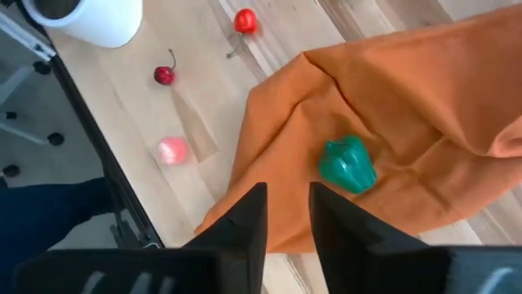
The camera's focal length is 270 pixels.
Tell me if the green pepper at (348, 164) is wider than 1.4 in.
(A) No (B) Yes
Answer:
B
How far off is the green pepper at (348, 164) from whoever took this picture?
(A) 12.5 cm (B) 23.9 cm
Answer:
B
